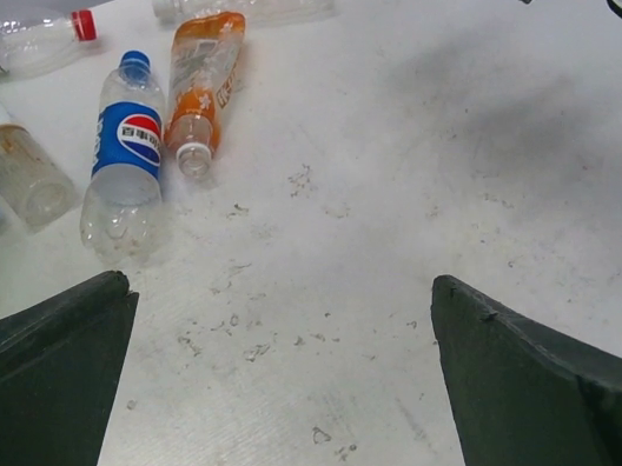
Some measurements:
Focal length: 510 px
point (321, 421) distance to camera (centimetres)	38.0
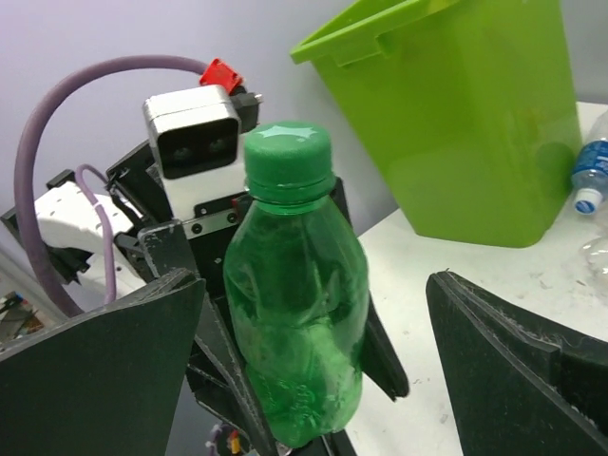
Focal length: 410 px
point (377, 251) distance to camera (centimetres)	76.9
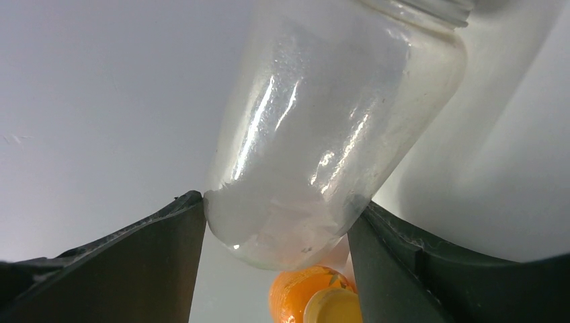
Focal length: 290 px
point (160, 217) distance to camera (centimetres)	10.4
